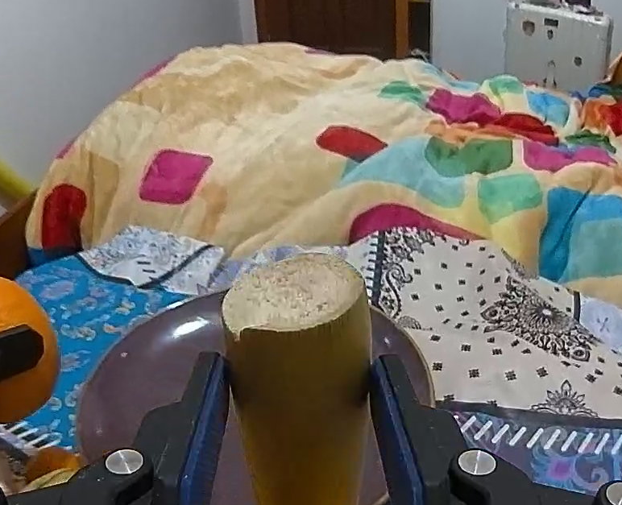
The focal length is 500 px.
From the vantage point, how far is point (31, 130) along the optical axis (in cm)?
137.0

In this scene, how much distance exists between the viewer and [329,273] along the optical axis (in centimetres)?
11.8

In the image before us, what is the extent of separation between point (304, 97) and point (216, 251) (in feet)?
1.329

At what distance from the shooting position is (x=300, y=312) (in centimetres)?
10.5

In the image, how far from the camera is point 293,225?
514 mm

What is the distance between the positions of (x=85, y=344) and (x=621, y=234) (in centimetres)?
52.1

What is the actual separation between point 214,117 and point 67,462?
1.905 feet

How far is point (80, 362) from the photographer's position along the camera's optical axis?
0.307 metres

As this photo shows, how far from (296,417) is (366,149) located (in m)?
0.567

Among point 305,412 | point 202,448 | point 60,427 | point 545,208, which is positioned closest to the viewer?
point 202,448

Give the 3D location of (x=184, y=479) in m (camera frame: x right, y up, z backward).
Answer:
(-0.021, -0.038, -0.075)

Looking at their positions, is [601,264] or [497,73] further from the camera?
[497,73]

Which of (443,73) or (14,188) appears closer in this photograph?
(443,73)

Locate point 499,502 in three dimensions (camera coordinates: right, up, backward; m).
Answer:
(0.029, -0.038, -0.066)

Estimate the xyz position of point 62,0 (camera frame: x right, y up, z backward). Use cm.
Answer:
(-82.7, 84.7, -136.8)

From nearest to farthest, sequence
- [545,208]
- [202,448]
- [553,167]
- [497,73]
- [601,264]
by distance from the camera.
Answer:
[202,448] → [601,264] → [545,208] → [553,167] → [497,73]

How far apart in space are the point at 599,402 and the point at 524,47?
59.65 inches

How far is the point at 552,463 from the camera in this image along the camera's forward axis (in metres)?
0.223

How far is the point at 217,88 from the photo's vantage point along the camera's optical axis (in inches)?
29.28

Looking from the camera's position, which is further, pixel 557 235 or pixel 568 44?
pixel 568 44

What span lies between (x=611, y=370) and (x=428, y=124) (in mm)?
566

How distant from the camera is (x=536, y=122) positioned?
0.821 meters

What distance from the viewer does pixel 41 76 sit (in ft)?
4.459
